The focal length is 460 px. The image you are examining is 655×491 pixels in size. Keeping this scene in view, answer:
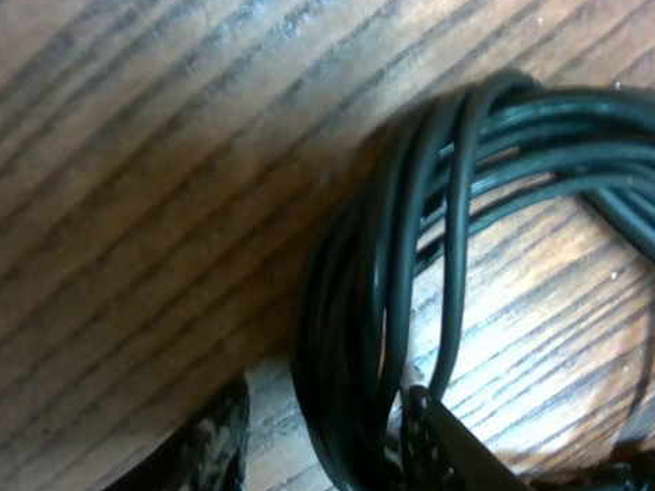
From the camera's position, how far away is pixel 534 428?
4.56 inches

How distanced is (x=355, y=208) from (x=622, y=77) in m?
0.07

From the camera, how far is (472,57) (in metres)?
0.09

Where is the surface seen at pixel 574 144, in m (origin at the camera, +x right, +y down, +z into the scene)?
(0.048, -0.020, 0.088)

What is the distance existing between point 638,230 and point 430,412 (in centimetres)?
6.0

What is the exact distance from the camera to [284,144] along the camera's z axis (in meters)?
0.09

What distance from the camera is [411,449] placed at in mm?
86

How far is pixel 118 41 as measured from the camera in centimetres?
7.8

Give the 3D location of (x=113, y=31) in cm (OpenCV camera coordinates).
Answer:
(-3.7, -3.7, 7.8)

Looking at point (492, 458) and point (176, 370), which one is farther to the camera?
point (176, 370)

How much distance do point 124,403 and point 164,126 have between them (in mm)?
58

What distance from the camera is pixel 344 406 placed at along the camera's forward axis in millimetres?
89

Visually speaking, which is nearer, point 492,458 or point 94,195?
point 492,458

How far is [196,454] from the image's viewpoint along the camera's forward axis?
0.06m

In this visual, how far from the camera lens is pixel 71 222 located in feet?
0.28

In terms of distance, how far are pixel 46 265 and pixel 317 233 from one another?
0.170 ft

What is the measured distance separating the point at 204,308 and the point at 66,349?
0.092 feet

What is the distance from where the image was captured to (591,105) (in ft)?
0.28

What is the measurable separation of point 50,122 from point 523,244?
98mm

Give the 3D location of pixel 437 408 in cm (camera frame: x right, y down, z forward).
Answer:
(1.9, 2.9, 7.9)

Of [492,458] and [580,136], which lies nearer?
[492,458]
